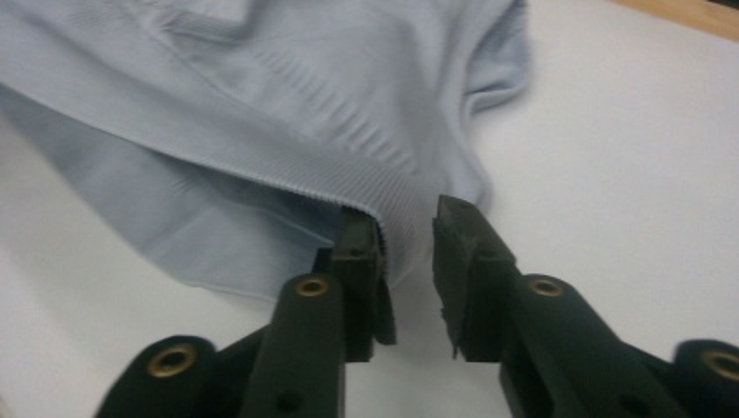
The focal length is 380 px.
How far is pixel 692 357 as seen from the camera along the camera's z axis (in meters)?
0.06

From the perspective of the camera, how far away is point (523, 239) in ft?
0.70

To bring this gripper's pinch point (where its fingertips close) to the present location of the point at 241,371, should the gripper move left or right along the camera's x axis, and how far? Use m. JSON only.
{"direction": "left", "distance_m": 0.029}

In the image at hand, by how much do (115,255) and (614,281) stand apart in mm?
276

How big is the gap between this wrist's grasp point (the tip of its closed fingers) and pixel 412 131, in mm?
109

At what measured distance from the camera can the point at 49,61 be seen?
0.18m

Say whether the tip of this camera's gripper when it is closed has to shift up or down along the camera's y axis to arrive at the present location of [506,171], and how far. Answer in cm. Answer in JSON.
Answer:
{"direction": "up", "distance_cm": 3.0}

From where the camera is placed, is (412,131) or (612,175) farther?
(612,175)

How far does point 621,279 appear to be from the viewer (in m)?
0.20

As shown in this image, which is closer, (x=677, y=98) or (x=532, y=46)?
(x=677, y=98)

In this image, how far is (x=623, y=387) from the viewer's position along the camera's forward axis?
0.05m

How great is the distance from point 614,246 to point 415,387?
13.6cm

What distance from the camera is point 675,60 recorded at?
296mm

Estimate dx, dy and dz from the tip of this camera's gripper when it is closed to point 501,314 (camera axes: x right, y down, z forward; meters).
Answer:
(0.017, 0.014, -0.039)

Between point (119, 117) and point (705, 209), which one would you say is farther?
point (705, 209)

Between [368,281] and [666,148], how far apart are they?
267 millimetres

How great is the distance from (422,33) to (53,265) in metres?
0.26

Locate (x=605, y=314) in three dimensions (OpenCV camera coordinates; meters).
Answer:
(0.120, 0.054, 0.191)

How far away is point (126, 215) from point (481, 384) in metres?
0.20

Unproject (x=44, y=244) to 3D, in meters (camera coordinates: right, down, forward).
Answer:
(-0.191, 0.021, 0.221)

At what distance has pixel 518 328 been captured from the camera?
0.209 ft

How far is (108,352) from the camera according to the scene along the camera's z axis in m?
0.19

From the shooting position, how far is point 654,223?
8.59 inches

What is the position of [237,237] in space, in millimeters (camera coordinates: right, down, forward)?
(-67, 15, 193)

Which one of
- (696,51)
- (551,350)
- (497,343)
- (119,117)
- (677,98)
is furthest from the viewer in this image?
(696,51)

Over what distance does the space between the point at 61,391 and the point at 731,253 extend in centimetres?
35.1

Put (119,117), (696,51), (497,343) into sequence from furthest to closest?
(696,51)
(119,117)
(497,343)
